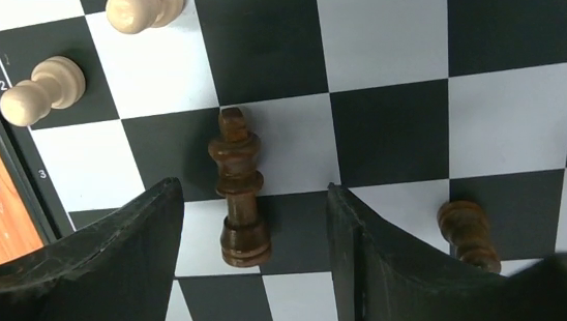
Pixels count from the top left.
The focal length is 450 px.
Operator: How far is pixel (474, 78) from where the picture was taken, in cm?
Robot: approximately 13.2 centimetres
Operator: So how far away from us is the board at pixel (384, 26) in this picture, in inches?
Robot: approximately 5.0 inches
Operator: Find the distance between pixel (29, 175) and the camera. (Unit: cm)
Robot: approximately 16.4 centimetres
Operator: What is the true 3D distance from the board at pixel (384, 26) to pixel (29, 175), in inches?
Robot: approximately 5.4 inches
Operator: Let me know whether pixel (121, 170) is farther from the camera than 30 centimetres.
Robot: nope
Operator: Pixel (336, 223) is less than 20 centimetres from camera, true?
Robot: yep
